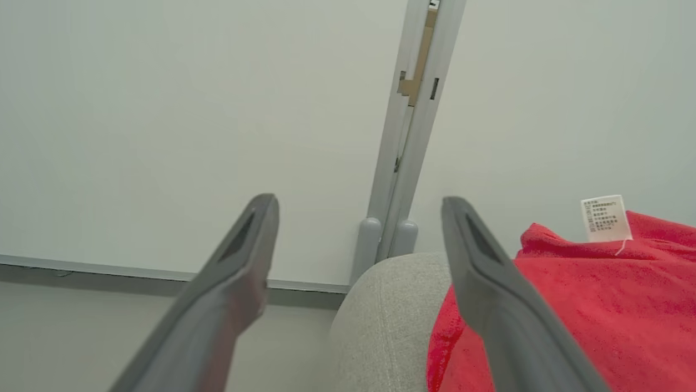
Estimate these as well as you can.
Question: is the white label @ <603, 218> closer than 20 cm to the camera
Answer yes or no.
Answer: No.

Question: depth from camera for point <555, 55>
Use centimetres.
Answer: 63.3 cm.

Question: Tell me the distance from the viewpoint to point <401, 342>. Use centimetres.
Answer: 36.5 cm.

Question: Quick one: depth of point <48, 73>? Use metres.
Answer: 0.594 m.

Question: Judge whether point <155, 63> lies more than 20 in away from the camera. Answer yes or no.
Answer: Yes.

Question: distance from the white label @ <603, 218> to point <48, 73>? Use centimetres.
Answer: 72.8 cm.

